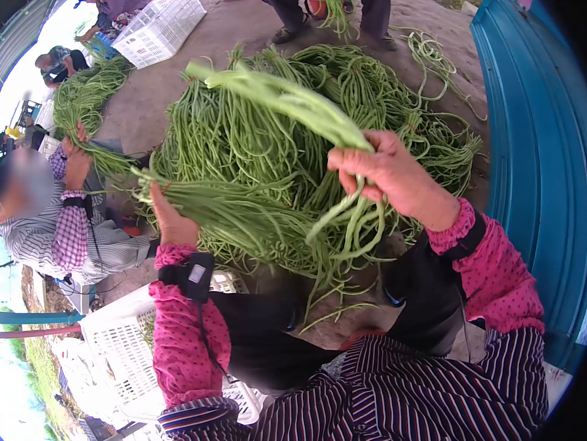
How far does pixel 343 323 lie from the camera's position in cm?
66.1

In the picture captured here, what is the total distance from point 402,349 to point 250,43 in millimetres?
1320

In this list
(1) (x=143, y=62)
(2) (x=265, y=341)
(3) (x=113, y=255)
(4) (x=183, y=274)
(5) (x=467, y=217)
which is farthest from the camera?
(1) (x=143, y=62)

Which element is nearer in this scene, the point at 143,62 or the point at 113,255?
the point at 113,255

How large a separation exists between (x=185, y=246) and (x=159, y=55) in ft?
4.613

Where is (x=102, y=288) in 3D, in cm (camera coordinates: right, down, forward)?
(-101.3, 38.1, 85.1)

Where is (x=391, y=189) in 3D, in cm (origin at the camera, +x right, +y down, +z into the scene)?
(9.7, -3.0, 20.5)

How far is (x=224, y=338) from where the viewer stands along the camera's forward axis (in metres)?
0.286

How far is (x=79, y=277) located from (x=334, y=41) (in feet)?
4.964

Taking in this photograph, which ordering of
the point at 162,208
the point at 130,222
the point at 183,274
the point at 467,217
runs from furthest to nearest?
the point at 130,222
the point at 162,208
the point at 183,274
the point at 467,217

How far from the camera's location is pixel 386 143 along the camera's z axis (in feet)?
0.675

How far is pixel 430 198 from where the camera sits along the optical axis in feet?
0.641

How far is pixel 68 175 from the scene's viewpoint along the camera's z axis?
0.359 m

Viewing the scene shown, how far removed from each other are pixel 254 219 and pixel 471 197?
76.0cm

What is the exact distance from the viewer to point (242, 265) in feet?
2.408

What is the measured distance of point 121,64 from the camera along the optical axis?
105.9 centimetres

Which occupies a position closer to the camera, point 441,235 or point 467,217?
point 467,217

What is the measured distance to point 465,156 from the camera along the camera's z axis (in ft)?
1.979

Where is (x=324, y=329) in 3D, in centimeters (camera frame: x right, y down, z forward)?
(10.7, 35.0, 66.6)

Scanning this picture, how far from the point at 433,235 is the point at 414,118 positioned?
0.545 metres

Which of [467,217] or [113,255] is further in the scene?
[113,255]

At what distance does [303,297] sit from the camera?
67.9cm

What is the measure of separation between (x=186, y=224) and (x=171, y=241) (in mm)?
41
